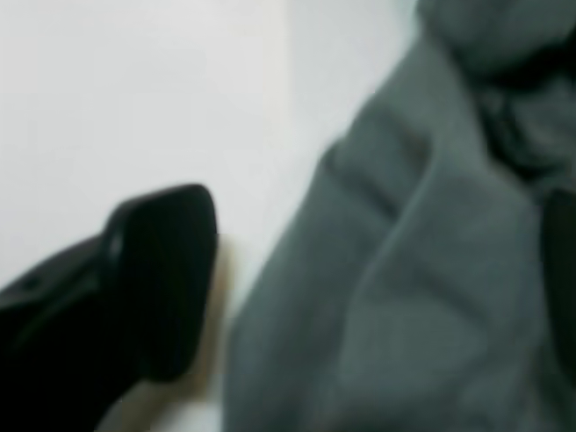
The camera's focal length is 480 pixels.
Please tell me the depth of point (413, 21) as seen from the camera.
18.3 centimeters.
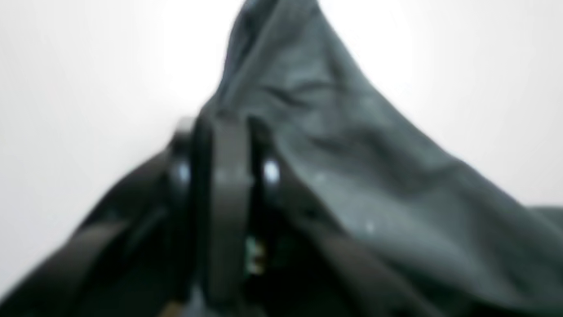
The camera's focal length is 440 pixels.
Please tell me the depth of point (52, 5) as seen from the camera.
18.4 centimeters.
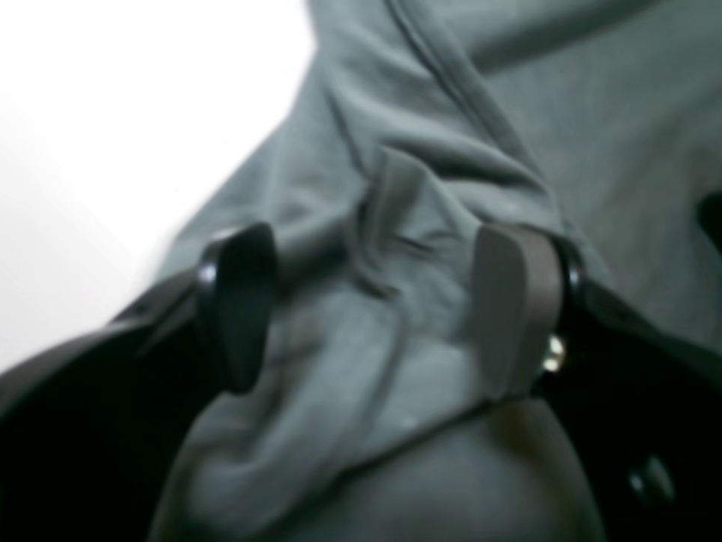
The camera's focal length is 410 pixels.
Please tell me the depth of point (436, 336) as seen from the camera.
12.3 centimeters.
